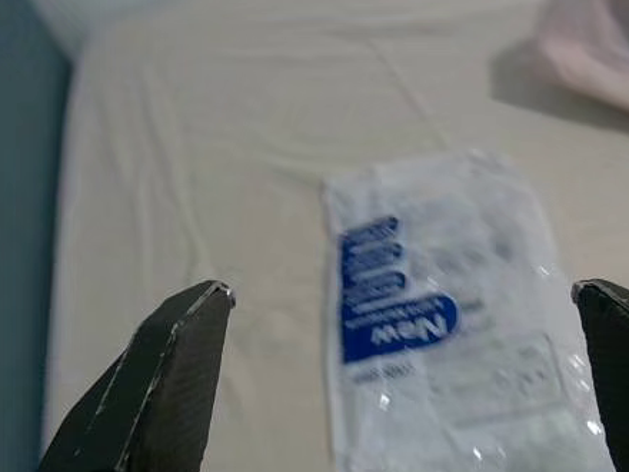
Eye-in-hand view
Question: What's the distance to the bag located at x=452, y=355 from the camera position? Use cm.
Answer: 39.9 cm

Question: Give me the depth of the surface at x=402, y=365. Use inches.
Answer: 16.1 in

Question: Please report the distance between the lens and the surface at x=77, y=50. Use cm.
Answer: 83.2 cm

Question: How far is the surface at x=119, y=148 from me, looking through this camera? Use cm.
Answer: 65.8 cm

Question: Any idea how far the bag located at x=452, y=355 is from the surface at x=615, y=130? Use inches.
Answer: 9.5 in

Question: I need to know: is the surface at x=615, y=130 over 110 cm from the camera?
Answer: no

